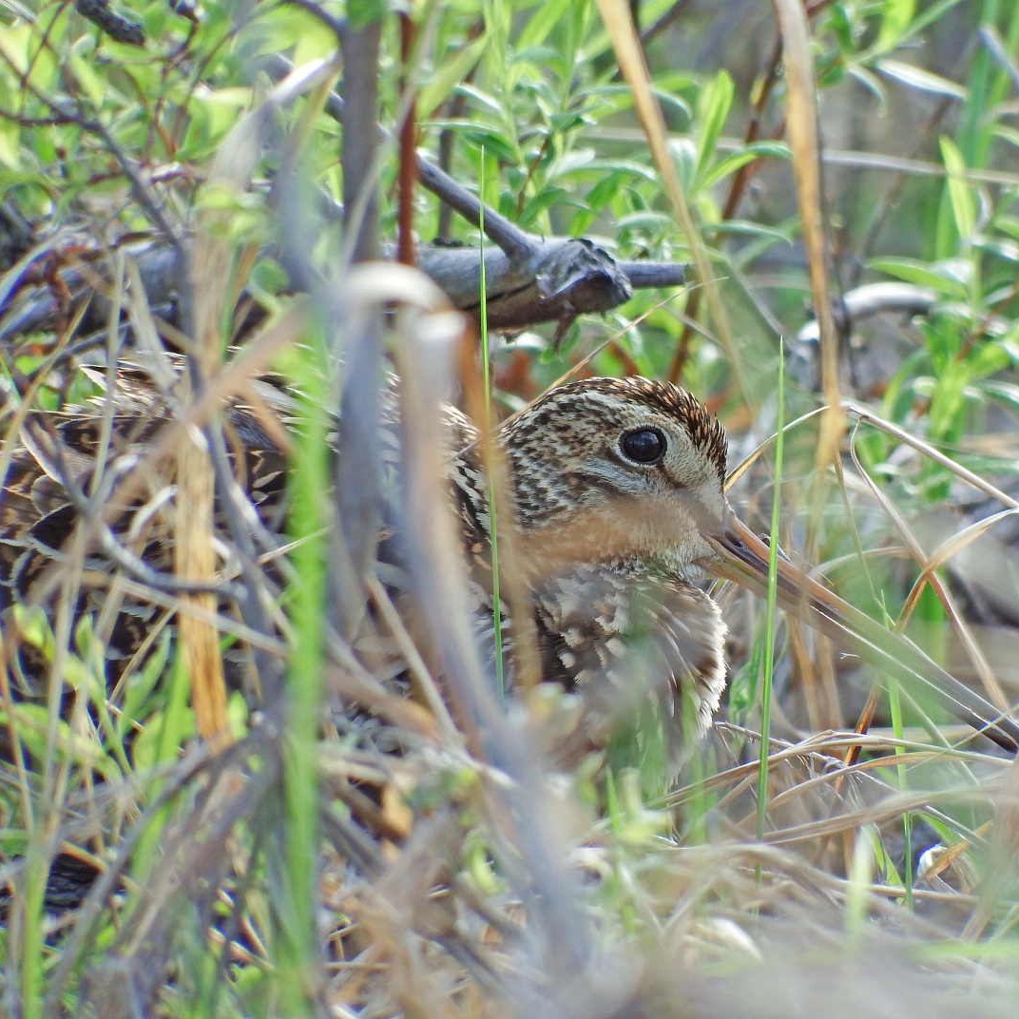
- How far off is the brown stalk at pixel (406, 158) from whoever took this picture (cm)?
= 30.7
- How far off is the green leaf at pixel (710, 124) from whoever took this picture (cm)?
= 39.4
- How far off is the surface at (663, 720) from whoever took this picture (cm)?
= 35.6
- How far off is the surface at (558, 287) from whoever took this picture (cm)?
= 35.3
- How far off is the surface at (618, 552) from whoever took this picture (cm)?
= 37.9
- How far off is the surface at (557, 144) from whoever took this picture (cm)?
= 38.1
